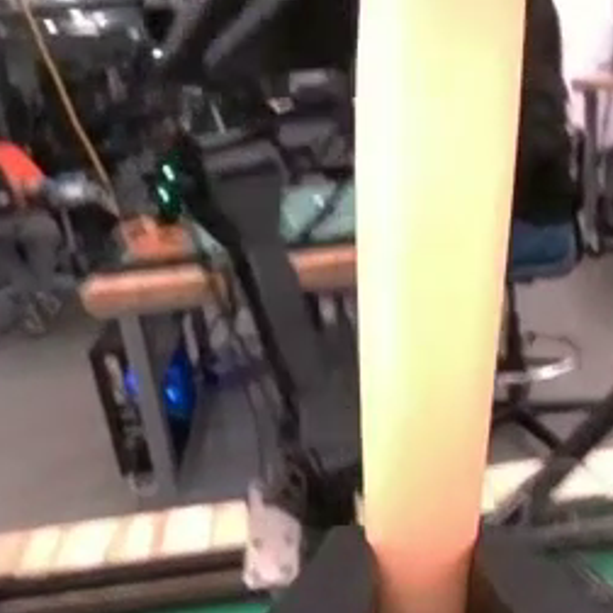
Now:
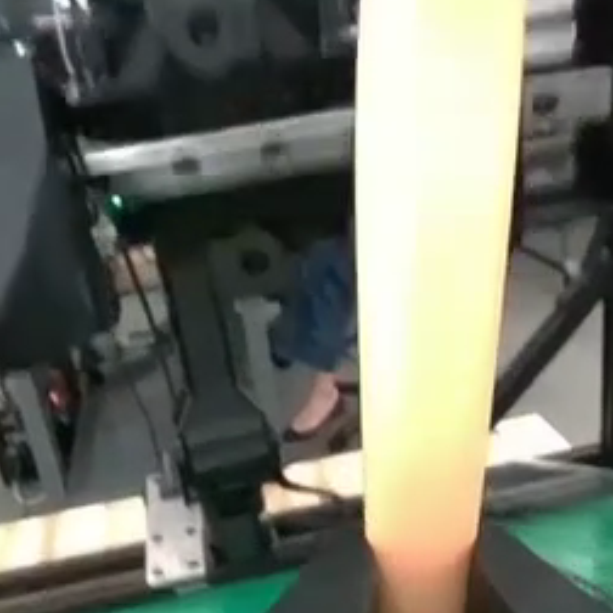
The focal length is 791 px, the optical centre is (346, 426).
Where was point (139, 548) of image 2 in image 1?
[239, 550]
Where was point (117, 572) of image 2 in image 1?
[219, 571]
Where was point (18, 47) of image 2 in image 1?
moved
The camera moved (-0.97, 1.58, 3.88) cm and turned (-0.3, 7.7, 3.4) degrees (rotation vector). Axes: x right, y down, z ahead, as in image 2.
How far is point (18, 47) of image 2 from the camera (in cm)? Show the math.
In image 1: it moved, so can't triangulate
Estimated depth ≈ 15.8 cm
